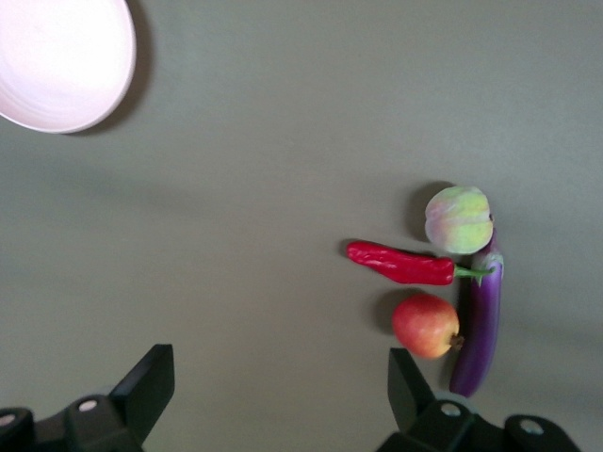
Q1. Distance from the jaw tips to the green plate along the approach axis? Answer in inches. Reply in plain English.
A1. I don't see the green plate anywhere in the frame.

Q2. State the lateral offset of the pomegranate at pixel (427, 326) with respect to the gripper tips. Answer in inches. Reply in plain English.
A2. Looks like 6.1 inches right.

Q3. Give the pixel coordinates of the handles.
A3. I'd need a view that shows the handles, and this one doesn't.

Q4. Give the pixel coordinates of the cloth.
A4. I'd need a view that shows the cloth, and this one doesn't.

